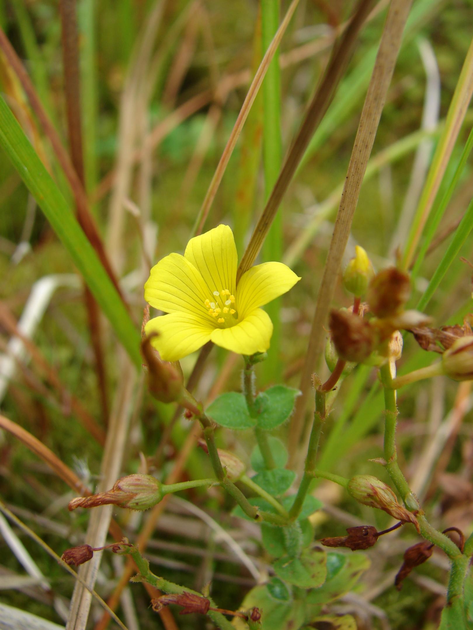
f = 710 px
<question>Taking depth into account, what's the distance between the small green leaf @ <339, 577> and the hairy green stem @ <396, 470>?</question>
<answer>2.6 cm.</answer>
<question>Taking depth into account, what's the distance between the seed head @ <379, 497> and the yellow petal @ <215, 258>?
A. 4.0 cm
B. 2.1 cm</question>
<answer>A</answer>
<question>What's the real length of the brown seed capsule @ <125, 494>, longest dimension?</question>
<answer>1.1 cm.</answer>
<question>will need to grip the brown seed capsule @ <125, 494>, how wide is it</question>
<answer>0.4 cm.</answer>
